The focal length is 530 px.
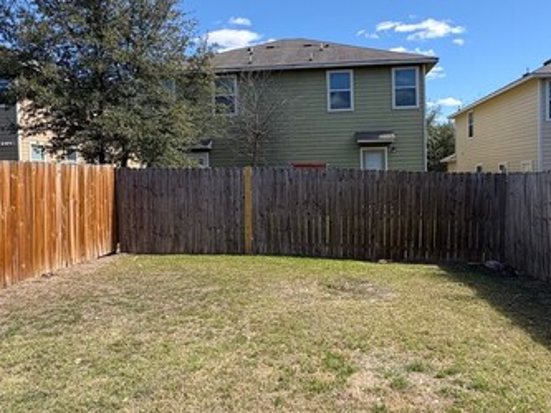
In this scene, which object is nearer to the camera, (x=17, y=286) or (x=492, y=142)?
(x=17, y=286)

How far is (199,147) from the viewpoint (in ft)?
57.7

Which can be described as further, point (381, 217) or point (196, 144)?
point (196, 144)

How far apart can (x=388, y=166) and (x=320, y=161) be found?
228 cm

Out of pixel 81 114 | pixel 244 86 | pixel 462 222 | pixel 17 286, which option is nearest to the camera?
pixel 17 286

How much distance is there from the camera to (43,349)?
491 cm

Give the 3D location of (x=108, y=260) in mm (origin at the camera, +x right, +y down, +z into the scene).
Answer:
(-3106, 994, 10213)

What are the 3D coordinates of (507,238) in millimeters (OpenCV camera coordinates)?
(4367, 597, 9796)

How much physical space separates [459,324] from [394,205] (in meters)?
5.13

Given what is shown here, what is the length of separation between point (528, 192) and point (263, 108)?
33.9 ft

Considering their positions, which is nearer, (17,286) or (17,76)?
(17,286)

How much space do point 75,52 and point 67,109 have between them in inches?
61.7

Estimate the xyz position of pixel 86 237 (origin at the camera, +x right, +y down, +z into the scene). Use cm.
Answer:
(-343, 55, 999)

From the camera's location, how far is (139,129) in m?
13.9

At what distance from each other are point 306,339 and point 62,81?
37.5 feet

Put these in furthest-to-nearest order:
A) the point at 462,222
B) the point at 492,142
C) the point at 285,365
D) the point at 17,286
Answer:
the point at 492,142, the point at 462,222, the point at 17,286, the point at 285,365

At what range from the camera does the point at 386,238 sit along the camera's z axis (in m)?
10.6

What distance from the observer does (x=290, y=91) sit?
58.7ft

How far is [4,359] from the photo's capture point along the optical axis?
4.66 m

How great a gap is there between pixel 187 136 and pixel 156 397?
1148 centimetres

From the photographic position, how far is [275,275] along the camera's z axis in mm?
8434

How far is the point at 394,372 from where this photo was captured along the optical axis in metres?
4.22

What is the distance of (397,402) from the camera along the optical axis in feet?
12.1
